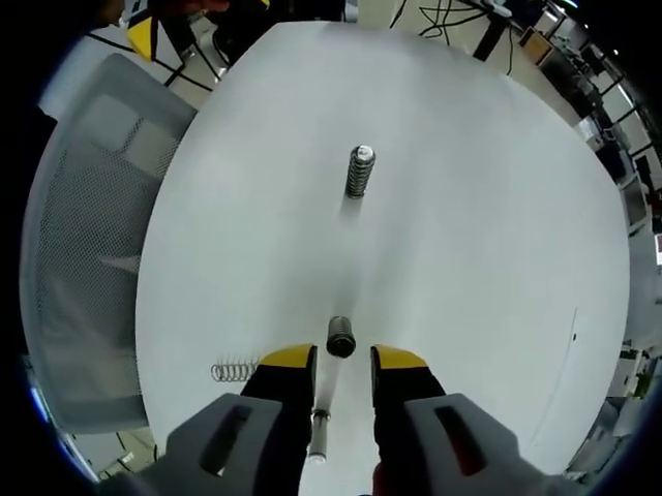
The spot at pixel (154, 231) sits 0.167 m from the camera.
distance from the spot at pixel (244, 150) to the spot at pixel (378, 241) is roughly 0.152 m
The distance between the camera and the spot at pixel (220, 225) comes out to 0.170 m.
